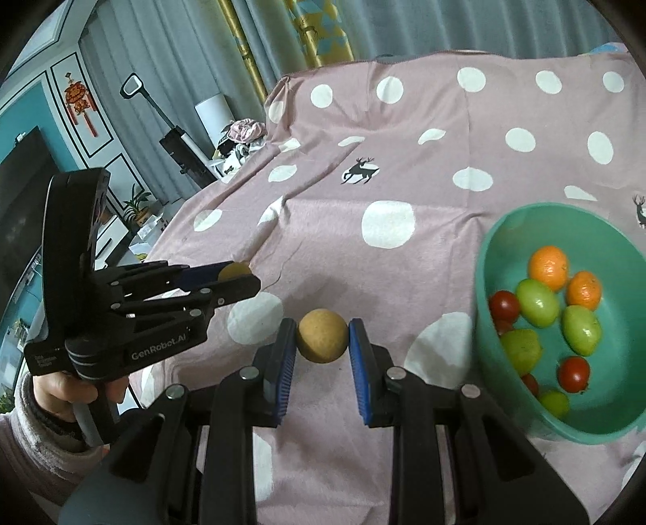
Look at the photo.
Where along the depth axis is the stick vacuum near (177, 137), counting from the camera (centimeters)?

Maybe 111 centimeters.

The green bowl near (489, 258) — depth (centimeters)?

The green bowl near (489, 258) sits about 15 centimeters away.

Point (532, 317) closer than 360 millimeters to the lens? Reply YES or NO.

YES

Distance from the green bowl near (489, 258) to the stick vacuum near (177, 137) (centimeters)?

Close to 154 centimeters.

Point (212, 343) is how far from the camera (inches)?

10 inches from the camera.

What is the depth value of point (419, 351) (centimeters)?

The depth is 18 centimeters.

